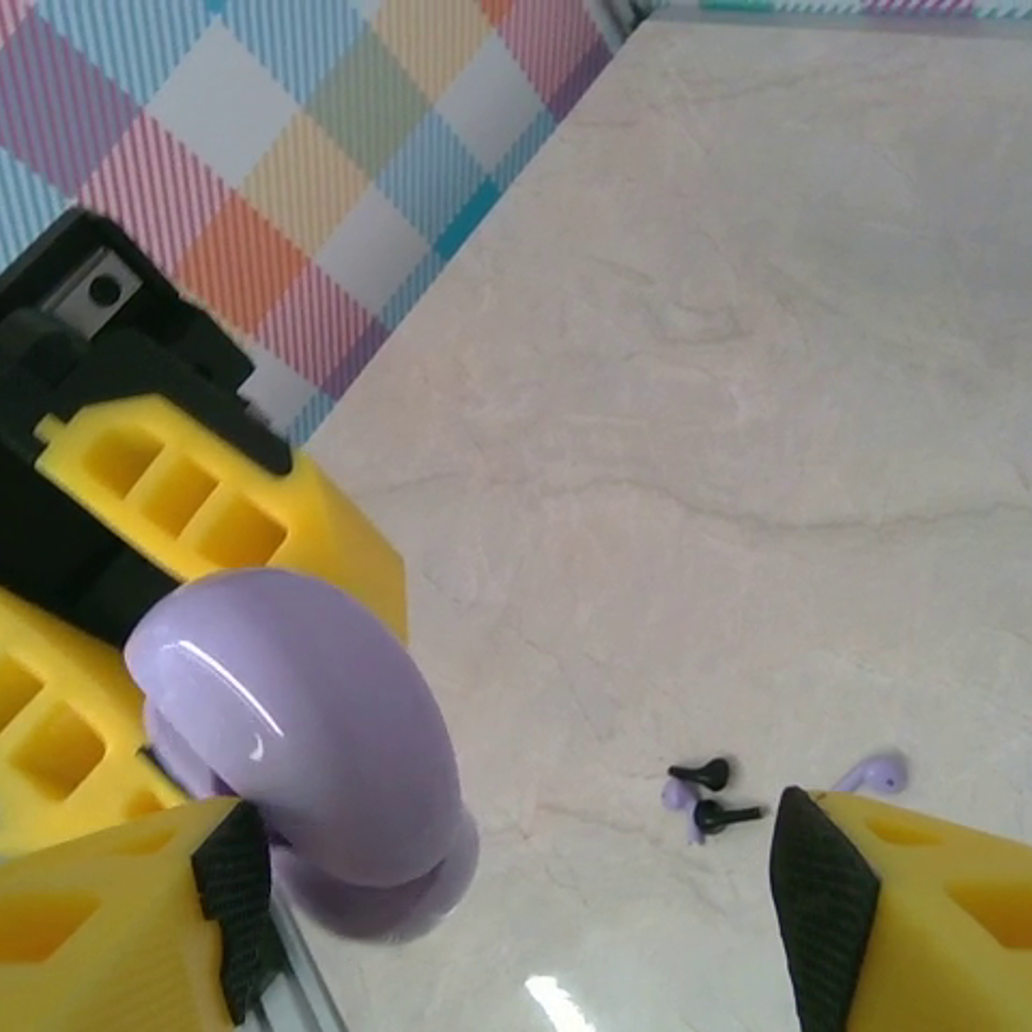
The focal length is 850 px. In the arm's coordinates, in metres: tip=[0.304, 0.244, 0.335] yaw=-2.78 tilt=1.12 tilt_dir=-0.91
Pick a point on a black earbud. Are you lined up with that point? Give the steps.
Black earbud: pixel (714, 772)
Where the gripper would land if lowered straight down: (955, 995)
Gap right in the picture: about -0.081 m
Gap up in the picture: about 0.099 m
Picture right, in the arm's axes = (cos(yaw), sin(yaw)) = (cos(-2.78), sin(-2.78)) = (-0.935, -0.354)
Picture up, in the arm's axes = (-sin(yaw), cos(yaw)) = (0.354, -0.935)
Move = gap right * picture right + gap up * picture up = -0.081 * (-0.935, -0.354) + 0.099 * (0.354, -0.935) = (0.111, -0.064) m
Goal = tip + move = (0.304, 0.244) + (0.111, -0.064) = (0.415, 0.180) m
Distance to move = sqrt(0.111^2 + (-0.064)^2) = 0.128 m
Lined up (within 0.02 m)? 0.128 >= 0.02, so no
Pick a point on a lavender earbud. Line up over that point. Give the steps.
Lavender earbud: pixel (882, 772)
Where the gripper would land if lowered straight down: (955, 995)
Gap right in the picture: about -0.005 m
Gap up in the picture: about 0.085 m
Picture right, in the arm's axes = (cos(yaw), sin(yaw)) = (cos(-2.78), sin(-2.78)) = (-0.935, -0.354)
Picture up, in the arm's axes = (-sin(yaw), cos(yaw)) = (0.354, -0.935)
Move = gap right * picture right + gap up * picture up = -0.005 * (-0.935, -0.354) + 0.085 * (0.354, -0.935) = (0.035, -0.078) m
Goal = tip + move = (0.304, 0.244) + (0.035, -0.078) = (0.339, 0.166) m
Distance to move = sqrt(0.035^2 + (-0.078)^2) = 0.085 m
Already lined up (within 0.02 m)? 0.085 >= 0.02, so no
